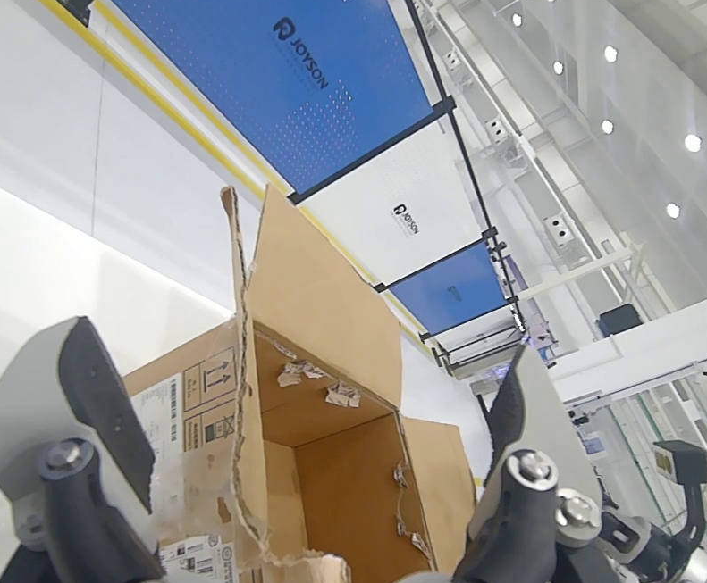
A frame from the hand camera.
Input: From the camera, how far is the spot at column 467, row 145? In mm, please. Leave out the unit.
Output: 2710
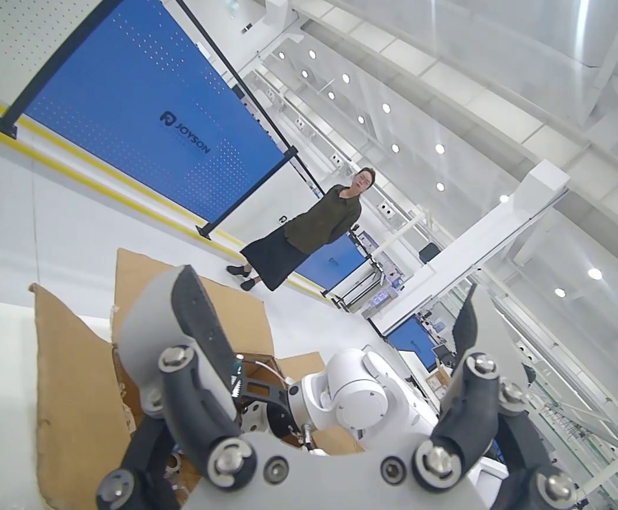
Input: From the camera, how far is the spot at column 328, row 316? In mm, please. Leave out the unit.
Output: 4439
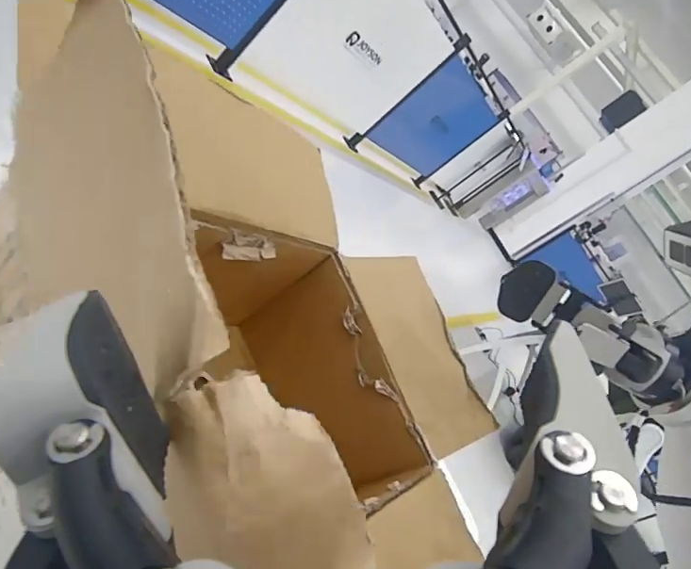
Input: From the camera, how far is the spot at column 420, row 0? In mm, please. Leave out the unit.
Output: 2669
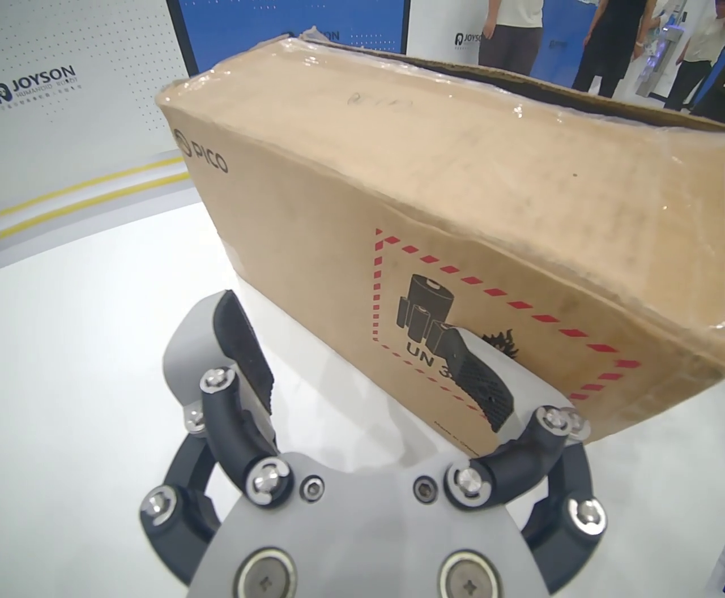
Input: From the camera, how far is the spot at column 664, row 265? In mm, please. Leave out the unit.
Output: 73
